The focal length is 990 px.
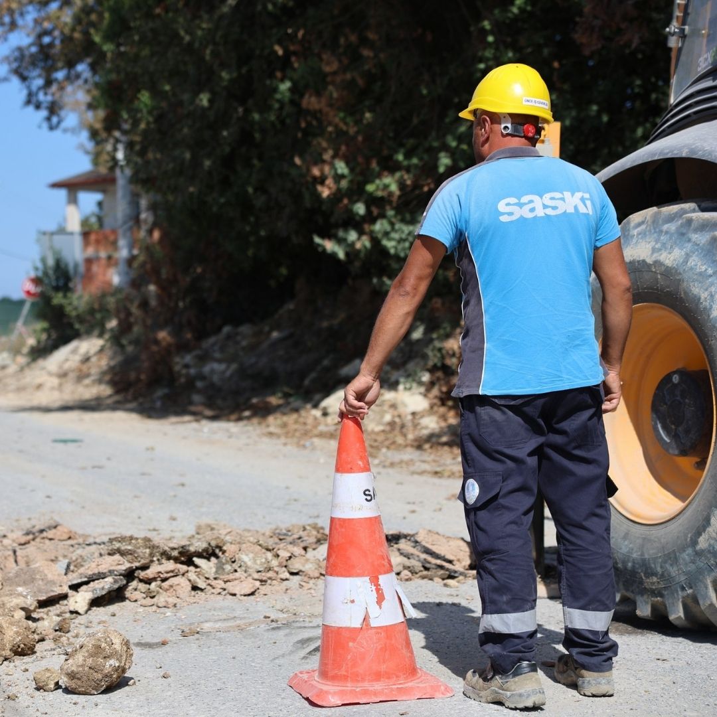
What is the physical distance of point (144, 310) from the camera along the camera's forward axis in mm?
20531

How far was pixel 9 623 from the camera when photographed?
12.5 ft

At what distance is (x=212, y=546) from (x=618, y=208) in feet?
8.46

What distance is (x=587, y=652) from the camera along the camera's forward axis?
130 inches

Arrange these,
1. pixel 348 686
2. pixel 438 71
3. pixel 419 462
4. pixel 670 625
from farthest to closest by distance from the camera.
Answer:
pixel 438 71, pixel 419 462, pixel 670 625, pixel 348 686

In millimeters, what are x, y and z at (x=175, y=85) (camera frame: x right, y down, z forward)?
(-2564, -3830, 13922)

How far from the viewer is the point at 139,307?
2070 centimetres

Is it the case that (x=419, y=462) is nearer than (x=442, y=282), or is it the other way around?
(x=419, y=462)

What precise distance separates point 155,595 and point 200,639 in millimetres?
725

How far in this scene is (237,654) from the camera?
3.77m

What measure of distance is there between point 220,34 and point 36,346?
53.5ft

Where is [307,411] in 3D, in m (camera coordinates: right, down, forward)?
(-0.71, 0.74, 13.73)

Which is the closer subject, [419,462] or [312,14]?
[419,462]

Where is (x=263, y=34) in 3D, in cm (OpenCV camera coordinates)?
(-126, -428, 1314)

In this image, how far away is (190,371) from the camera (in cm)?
1795

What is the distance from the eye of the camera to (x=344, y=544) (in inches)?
138

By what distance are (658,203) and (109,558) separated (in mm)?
3055

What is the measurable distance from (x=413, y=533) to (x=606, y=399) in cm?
236

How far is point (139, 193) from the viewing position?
1856 centimetres

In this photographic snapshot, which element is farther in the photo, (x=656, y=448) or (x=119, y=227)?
(x=119, y=227)

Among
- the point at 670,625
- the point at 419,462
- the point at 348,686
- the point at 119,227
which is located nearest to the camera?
the point at 348,686

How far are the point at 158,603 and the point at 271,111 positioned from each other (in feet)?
33.2

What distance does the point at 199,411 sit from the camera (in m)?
15.5
